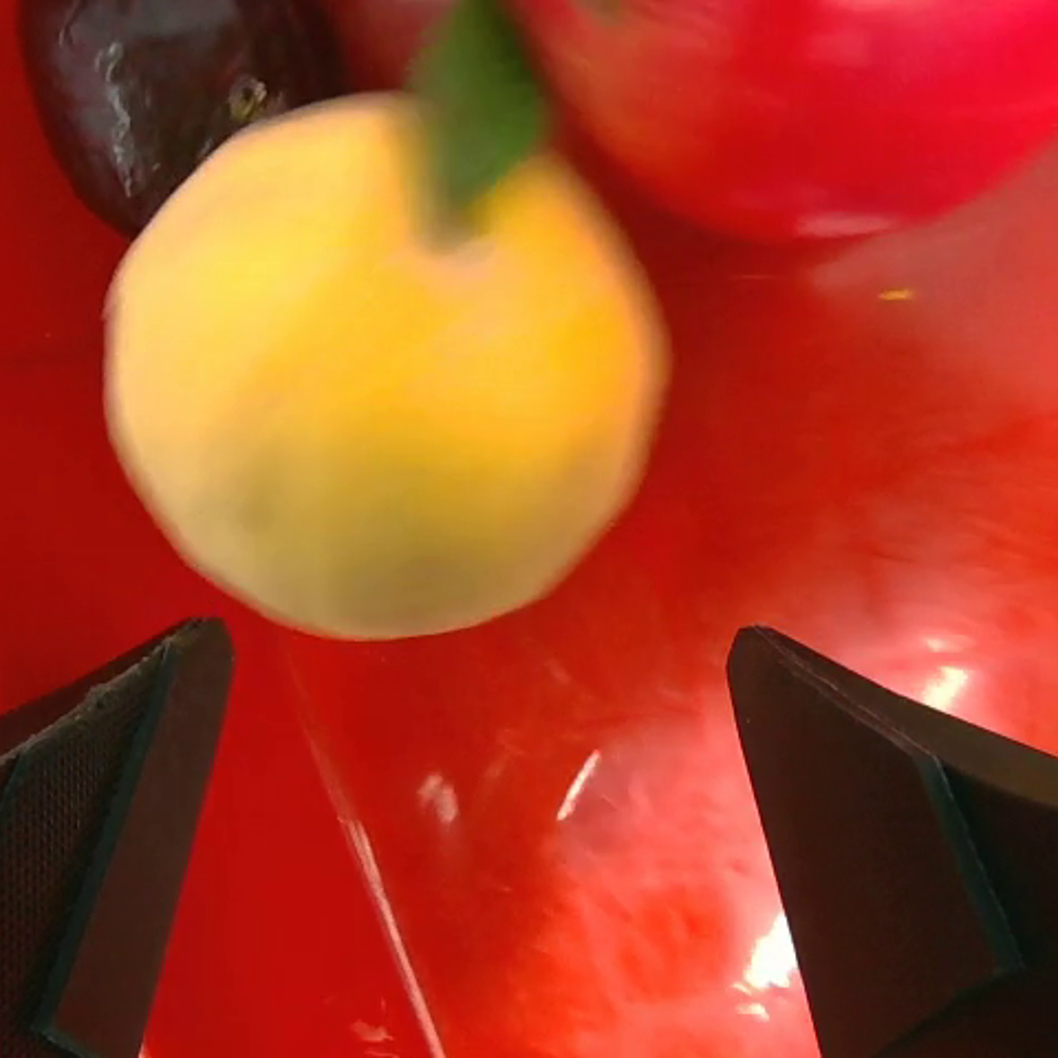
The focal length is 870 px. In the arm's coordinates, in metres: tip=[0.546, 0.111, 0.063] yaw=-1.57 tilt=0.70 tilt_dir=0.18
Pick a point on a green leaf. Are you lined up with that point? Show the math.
Green leaf: pixel (479, 87)
Where the gripper would land if lowered straight down: (507, 583)
Gap right in the picture ~ 0.004 m
Gap up in the picture ~ 0.082 m
Picture right, in the arm's axes = (cos(yaw), sin(yaw)) = (cos(-1.57), sin(-1.57)) = (0.001, -1.000)
Picture up, in the arm's axes = (-sin(yaw), cos(yaw)) = (1.000, 0.001)
Move = gap right * picture right + gap up * picture up = 0.004 * (0.001, -1.000) + 0.082 * (1.000, 0.001) = (0.082, -0.004) m
New position = tip + move = (0.546, 0.111) + (0.082, -0.004) = (0.628, 0.107) m
Length of the move = sqrt(0.082**2 + (-0.004)**2) = 0.082 m
Lined up (within 0.02 m)? 0.082 >= 0.02, so no
